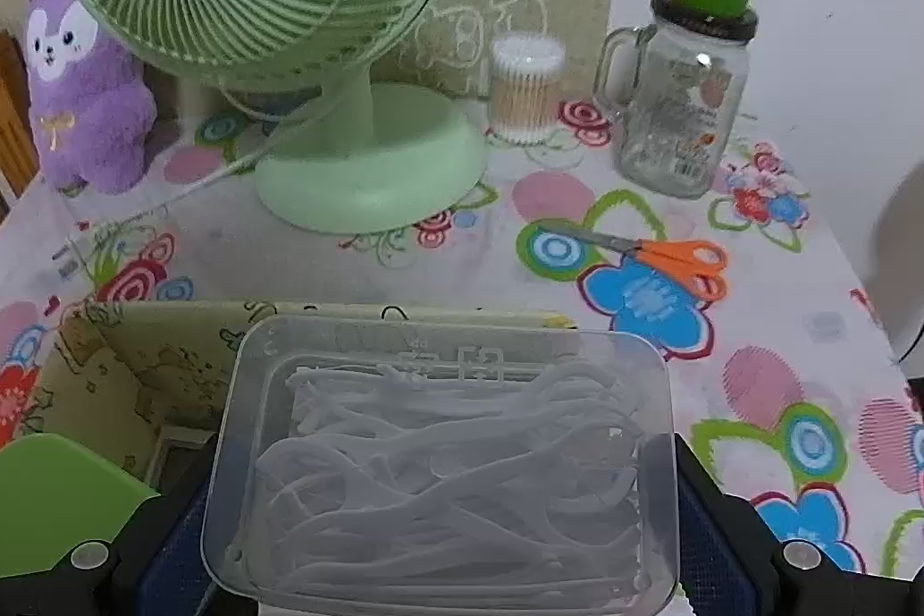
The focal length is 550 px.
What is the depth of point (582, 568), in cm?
9.1
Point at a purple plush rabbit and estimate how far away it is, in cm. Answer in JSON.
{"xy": [90, 114], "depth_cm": 34.8}
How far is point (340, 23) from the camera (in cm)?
22.0
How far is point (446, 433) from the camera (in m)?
0.10
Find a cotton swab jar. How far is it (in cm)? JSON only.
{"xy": [527, 66], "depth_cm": 36.3}
